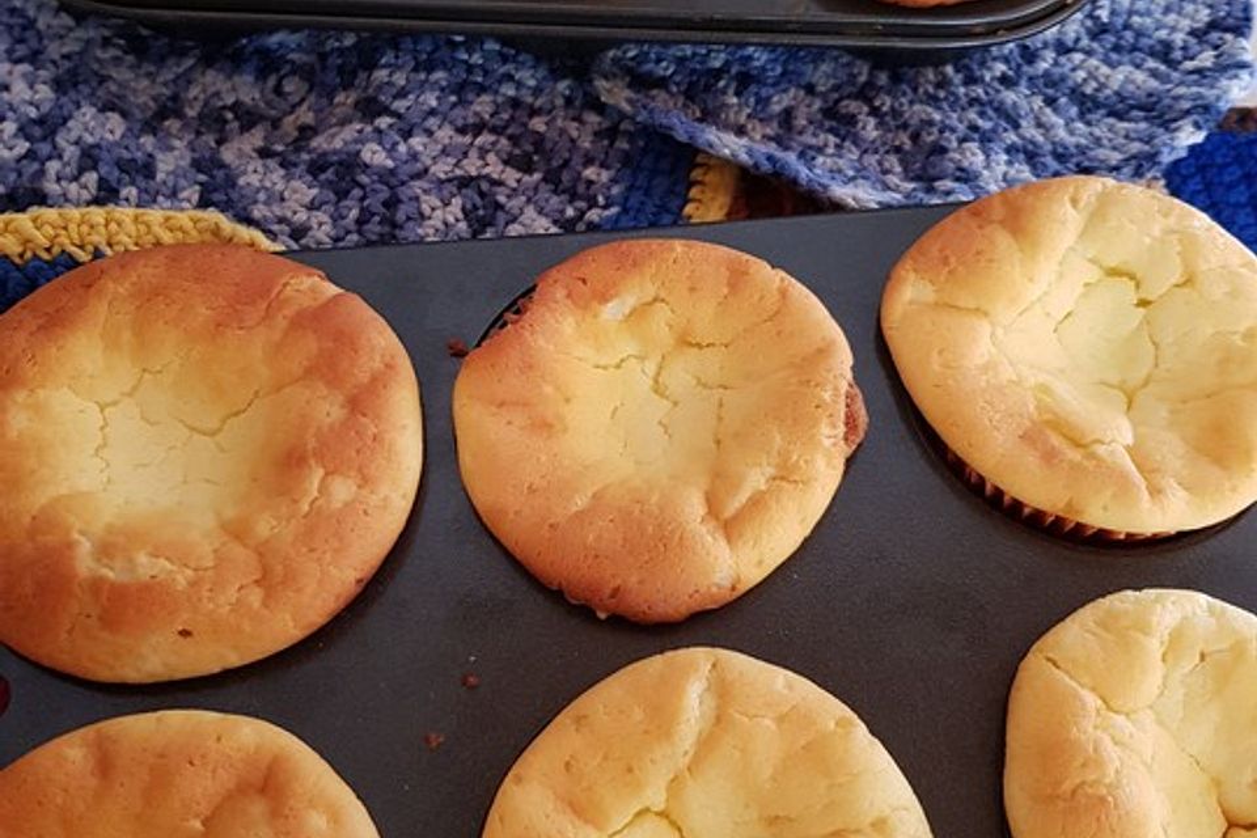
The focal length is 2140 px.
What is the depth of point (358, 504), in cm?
37.2
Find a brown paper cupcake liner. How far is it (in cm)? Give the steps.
Position in the image: (1033, 512)
Edge pixels: (934, 439), (1169, 536)
Apparent size = √((1169 − 934)² + (536 − 439)²) = 254 px
Physical size ≈ 4.6 cm
Depth = focal length × physical size / apparent size = 2140 × 4.6 / 254 = 38.8 cm
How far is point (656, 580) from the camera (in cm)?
36.8
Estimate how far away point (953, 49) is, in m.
0.46
